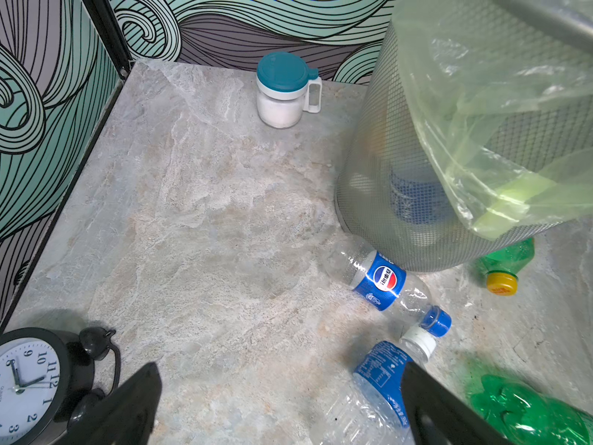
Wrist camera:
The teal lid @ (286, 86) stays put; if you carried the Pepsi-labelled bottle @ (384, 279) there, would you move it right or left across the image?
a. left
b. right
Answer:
a
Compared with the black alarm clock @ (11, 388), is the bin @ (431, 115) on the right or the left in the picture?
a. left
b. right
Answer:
b
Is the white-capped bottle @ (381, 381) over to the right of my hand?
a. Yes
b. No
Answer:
a
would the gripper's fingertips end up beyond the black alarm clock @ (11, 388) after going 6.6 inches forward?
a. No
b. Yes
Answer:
b
